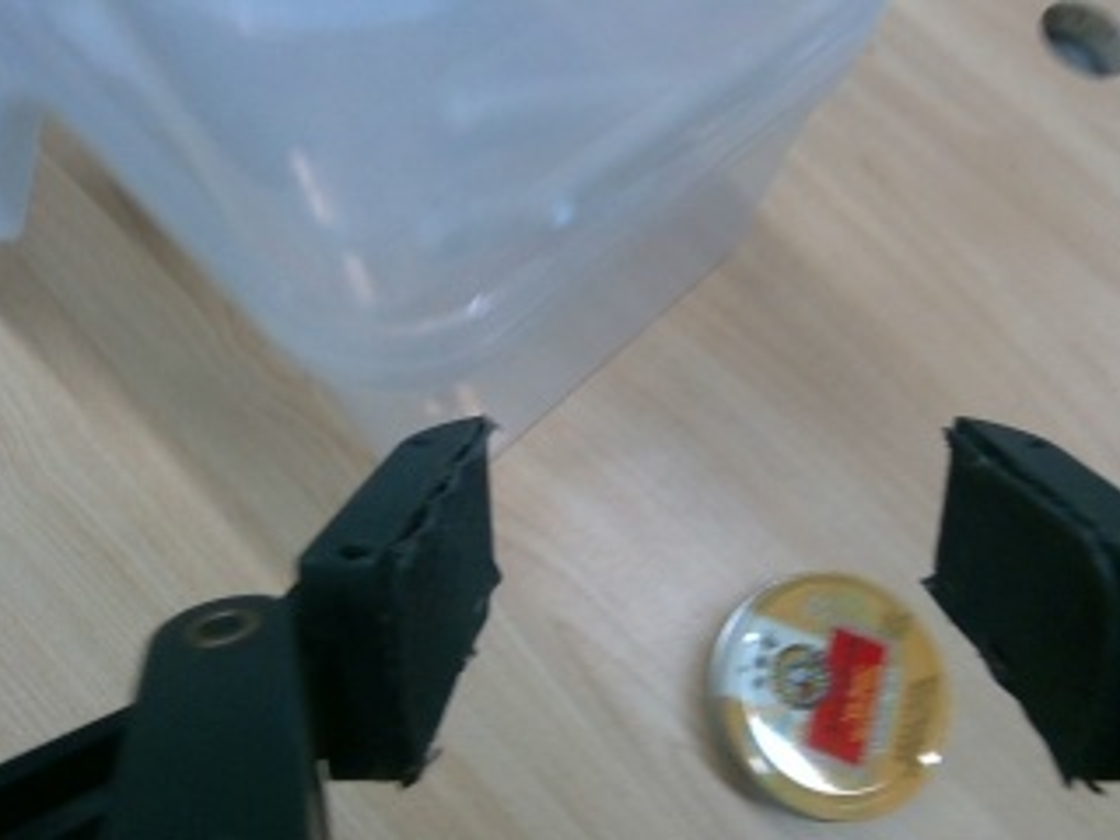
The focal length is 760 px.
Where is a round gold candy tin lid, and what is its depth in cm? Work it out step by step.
Location: (827, 673)
Opposite edges: (712, 696), (946, 696)
Span in the image = 946 - 712 = 234 px
Actual span ~ 7.0 cm
Depth = focal length * actual span / span in the image = 760 * 7.0 / 234 = 22.7 cm
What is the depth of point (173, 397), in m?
0.239
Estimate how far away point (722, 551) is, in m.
0.252
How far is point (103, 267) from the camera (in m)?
0.250
